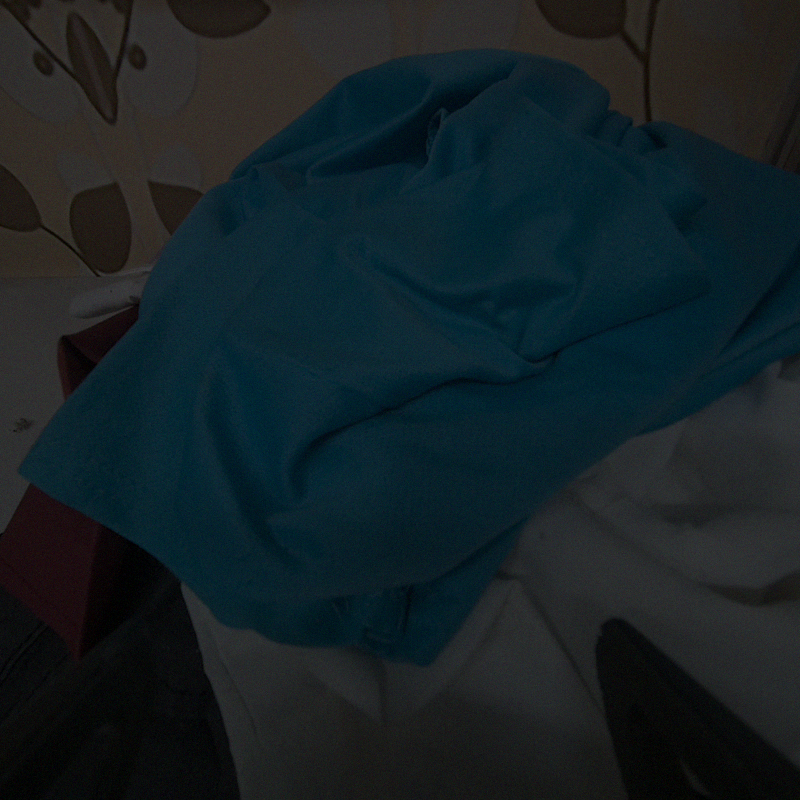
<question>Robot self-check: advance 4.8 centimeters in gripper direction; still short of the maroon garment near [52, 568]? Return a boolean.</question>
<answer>true</answer>
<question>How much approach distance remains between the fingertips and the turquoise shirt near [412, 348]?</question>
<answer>approx. 6.0 centimeters</answer>
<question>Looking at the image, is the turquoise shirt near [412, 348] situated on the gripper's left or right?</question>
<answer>right</answer>
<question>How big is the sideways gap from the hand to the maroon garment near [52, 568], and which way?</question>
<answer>12.3 centimeters to the left</answer>
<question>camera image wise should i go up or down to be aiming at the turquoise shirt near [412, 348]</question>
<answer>up</answer>
